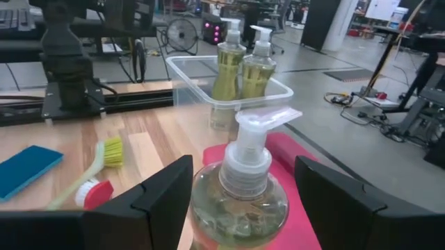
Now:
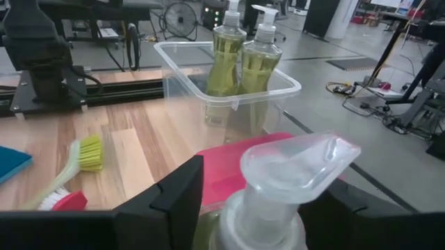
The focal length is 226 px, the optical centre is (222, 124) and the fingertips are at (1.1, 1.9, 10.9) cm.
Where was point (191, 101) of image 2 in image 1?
[198, 108]
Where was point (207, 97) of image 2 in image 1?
[215, 101]
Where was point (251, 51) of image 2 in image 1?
[250, 63]
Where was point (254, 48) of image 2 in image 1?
[252, 61]
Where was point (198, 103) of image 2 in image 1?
[205, 110]
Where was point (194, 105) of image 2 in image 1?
[201, 112]
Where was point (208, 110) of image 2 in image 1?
[214, 114]
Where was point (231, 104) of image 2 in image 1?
[234, 107]
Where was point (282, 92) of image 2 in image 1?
[277, 97]
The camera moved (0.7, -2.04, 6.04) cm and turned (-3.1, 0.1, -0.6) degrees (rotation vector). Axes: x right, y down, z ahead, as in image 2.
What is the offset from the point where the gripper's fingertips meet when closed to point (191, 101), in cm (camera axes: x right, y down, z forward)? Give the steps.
In image 1: (198, 108)
Lens distortion: small
With the camera's turn undone = (198, 108) rotated by (3.1, -0.1, 0.6) degrees = (198, 95)
Parallax in x = 198 − 191 = 7 px, too small to triangulate
Depth ≈ 34.5 cm
Right of the camera ≈ -4.8 cm
Down from the camera ≈ -3.7 cm
From the fingertips = (right, down, depth) − fingertips = (-4.8, -3.7, 34.5) − (1.1, 1.9, 10.9) = (-5.9, -5.6, 23.6) cm
Between the fingers? no
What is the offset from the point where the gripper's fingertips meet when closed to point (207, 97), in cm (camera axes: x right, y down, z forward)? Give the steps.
In image 1: (215, 101)
Lens distortion: small
With the camera's turn undone = (215, 101) rotated by (3.1, -0.1, 0.6) degrees = (215, 88)
Parallax in y = 88 − 97 = -9 px, too small to triangulate
Depth ≈ 29.9 cm
Right of the camera = (x − centre x) × depth ÷ focal length = (207 − 222) × 29.9 ÷ 226 = -2.0 cm
Down from the camera = (y − centre y) × depth ÷ focal length = (97 − 124) × 29.9 ÷ 226 = -3.6 cm
From the fingertips = (right, down, depth) − fingertips = (-2.0, -3.6, 29.9) − (1.1, 1.9, 10.9) = (-3.1, -5.5, 19.0) cm
Between the fingers? no
